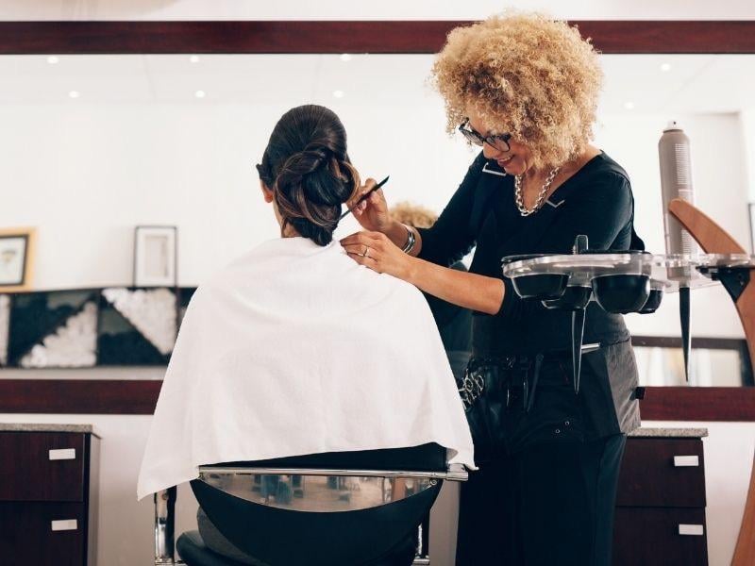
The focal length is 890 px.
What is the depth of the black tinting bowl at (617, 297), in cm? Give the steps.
Endpoints: (593, 294), (649, 294)
Actual span ≈ 7.6 cm
Span in pixels = 649 - 593 = 56 px
Depth = focal length * actual span / span in pixels = 890 * 7.6 / 56 = 120.8 cm
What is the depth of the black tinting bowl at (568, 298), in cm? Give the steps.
Endpoints: (542, 300), (590, 300)
Actual span ≈ 7.2 cm
Span in pixels = 590 - 542 = 48 px
Depth = focal length * actual span / span in pixels = 890 * 7.2 / 48 = 133.5 cm
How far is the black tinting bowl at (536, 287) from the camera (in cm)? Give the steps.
Endpoints: (511, 284), (567, 281)
Actual span ≈ 7.9 cm
Span in pixels = sqrt((567 - 511)^2 + (284 - 281)^2) = 56 px
Depth = focal length * actual span / span in pixels = 890 * 7.9 / 56 = 125.6 cm
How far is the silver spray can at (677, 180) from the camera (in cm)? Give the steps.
Endpoints: (672, 123), (681, 254)
Actual span ≈ 22.4 cm
Span in pixels = sqrt((681 - 672)^2 + (254 - 123)^2) = 131 px
Depth = focal length * actual span / span in pixels = 890 * 22.4 / 131 = 152.2 cm
